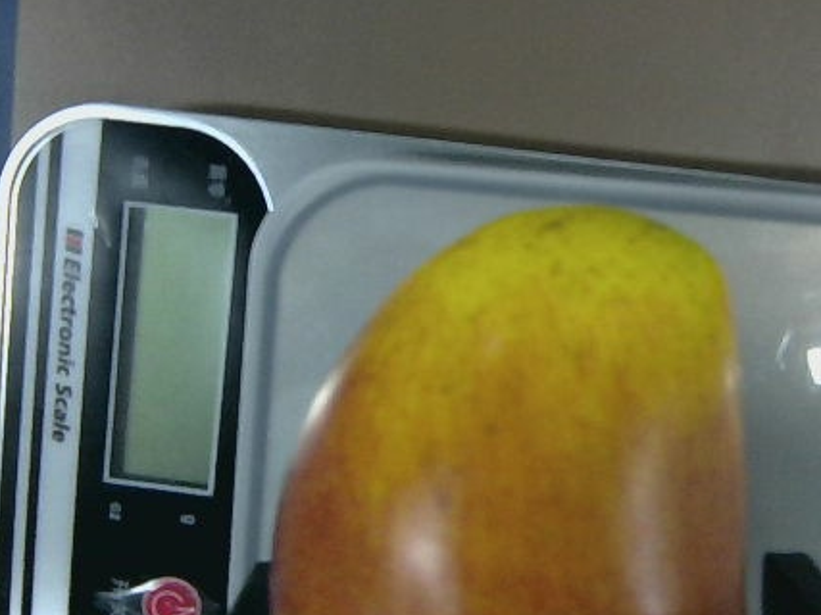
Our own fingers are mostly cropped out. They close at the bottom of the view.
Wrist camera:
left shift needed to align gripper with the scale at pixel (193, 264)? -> Yes.
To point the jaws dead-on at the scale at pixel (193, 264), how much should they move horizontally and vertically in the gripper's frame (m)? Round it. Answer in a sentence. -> The alignment correction needed for the scale at pixel (193, 264) in the gripper's frame is 0.06 m left and 0.06 m up.
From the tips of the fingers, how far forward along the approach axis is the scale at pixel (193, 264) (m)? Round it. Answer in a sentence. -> The approach depth from the fingertips to the scale at pixel (193, 264) is about 0.01 m.
